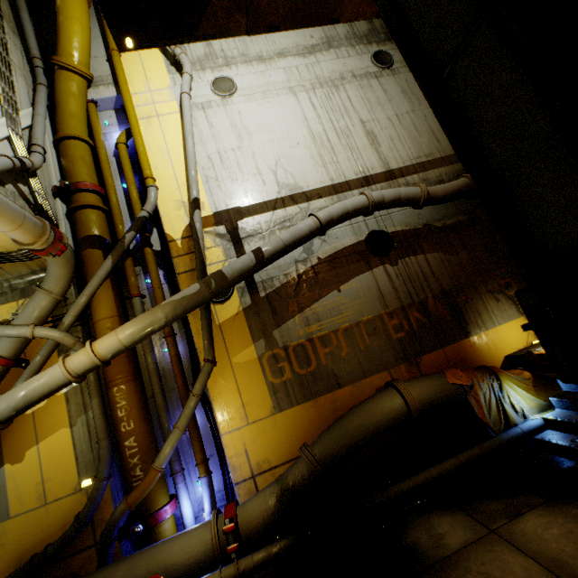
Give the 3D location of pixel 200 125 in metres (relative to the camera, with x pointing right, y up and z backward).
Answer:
(-2.65, 4.93, -8.70)

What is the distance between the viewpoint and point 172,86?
29.4 ft

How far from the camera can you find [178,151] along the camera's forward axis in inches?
330

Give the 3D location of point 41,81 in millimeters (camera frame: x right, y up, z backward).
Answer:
(-6781, 5690, -7934)

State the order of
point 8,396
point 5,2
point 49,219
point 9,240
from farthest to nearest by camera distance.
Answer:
point 5,2
point 49,219
point 9,240
point 8,396

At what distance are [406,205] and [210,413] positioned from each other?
23.7 feet

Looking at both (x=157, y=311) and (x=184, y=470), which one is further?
(x=184, y=470)

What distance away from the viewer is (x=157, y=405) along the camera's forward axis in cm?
665

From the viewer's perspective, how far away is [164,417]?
6594mm

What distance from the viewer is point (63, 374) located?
17.8 ft

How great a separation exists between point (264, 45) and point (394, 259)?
8490 millimetres

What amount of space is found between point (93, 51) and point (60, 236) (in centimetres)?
726

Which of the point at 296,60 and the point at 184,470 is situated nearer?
the point at 184,470

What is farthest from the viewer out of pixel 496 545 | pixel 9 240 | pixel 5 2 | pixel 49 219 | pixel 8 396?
pixel 5 2

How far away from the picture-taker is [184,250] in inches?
300

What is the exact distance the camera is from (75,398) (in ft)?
21.2

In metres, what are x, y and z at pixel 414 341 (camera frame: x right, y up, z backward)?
(3.34, -1.40, -7.65)

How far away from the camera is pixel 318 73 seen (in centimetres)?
972

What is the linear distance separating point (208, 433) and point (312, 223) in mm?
5618

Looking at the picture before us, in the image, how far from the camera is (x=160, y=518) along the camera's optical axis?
5820 millimetres

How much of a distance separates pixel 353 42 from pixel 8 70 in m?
10.2

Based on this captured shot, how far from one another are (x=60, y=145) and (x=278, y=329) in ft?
25.2

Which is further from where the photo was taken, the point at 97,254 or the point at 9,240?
the point at 97,254
